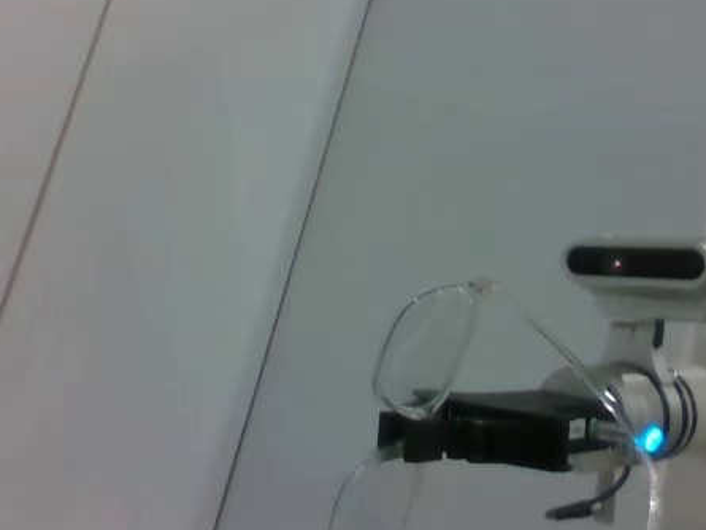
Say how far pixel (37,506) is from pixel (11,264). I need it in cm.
It's about 19.1 cm.
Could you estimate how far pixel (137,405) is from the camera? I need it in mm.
Roughly 807 mm.
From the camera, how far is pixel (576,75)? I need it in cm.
Somewhere near 96.7 cm.
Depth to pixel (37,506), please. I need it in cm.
Roughly 70.9 cm.
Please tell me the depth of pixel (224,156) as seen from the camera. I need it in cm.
I'd say 86.7 cm.
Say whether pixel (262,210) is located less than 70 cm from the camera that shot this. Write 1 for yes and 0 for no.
0
